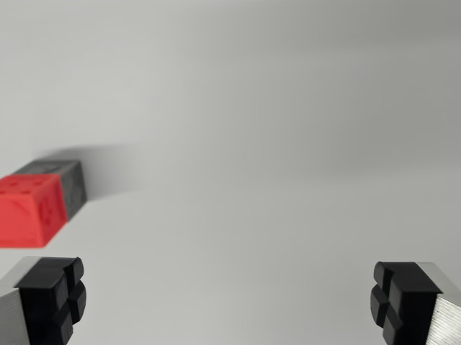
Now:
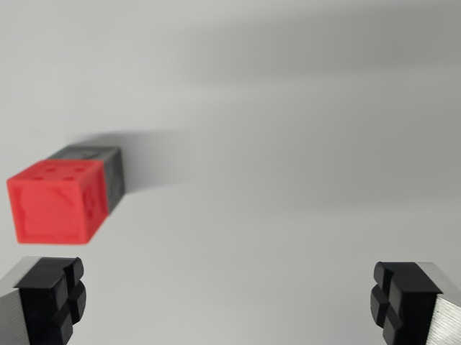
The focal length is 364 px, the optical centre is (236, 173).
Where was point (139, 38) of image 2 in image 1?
[91, 65]
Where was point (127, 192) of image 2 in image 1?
[88, 199]
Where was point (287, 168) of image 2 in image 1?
[231, 175]
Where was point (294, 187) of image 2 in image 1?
[238, 192]
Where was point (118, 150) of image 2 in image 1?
[78, 163]
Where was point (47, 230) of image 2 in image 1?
[10, 236]
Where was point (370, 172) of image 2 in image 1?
[304, 177]
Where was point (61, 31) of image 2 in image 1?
[23, 60]
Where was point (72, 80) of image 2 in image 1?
[34, 103]
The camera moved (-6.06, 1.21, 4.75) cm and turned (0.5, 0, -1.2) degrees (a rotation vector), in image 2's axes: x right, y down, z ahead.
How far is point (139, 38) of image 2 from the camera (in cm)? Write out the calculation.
Same point in image 1: (91, 65)
Lens distortion: small
Without the rotation = (91, 65) rotated by (-0.5, 0, 1.2) degrees = (94, 65)
Parallax in x = 94 - 139 = -45 px
Pixels from centre = 94 - 236 = -142 px
Depth = (focal length · move right - pixels from centre · move ahead) / parallax = (364 · (-6.06) - (-142) · 4.75) / (-45) = (-2205.84 - (-674.5)) / (-45) = -1531.34 / (-45) = 34.0 cm
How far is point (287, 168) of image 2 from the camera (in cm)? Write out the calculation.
Same point in image 1: (231, 175)
Lens distortion: small
Without the rotation = (231, 175) rotated by (-0.5, 0, 1.2) degrees = (231, 178)
Parallax in x = 231 - 287 = -56 px
Pixels from centre = 231 - 236 = -5 px
Depth = (focal length · move right - pixels from centre · move ahead) / parallax = (364 · (-6.06) - (-5) · 4.75) / (-56) = (-2205.84 - (-23.75)) / (-56) = -2182.09 / (-56) = 39.0 cm
